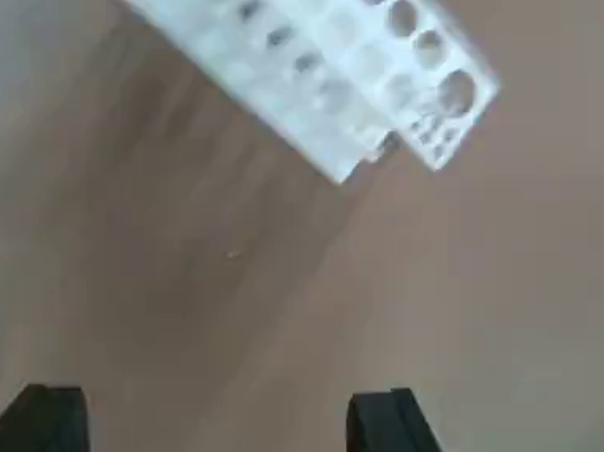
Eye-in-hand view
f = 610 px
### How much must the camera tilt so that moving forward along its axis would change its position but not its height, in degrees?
60

